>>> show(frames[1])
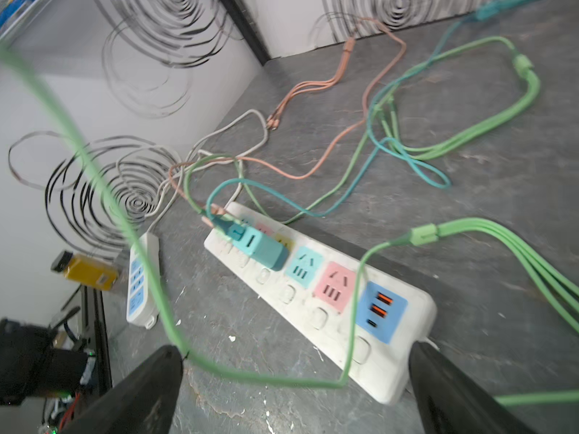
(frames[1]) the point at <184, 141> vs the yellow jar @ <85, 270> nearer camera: the yellow jar @ <85, 270>
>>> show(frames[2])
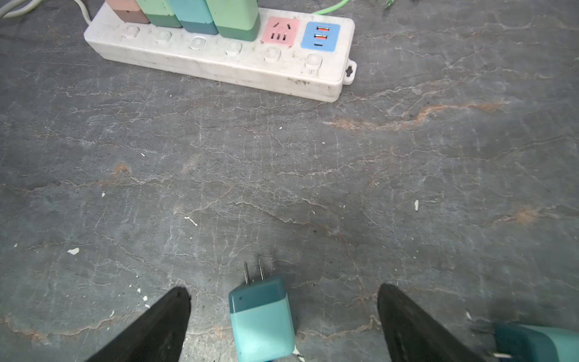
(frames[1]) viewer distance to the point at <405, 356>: 17cm
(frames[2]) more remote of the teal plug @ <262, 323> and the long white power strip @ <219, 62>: the long white power strip
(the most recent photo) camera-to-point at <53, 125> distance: 24cm
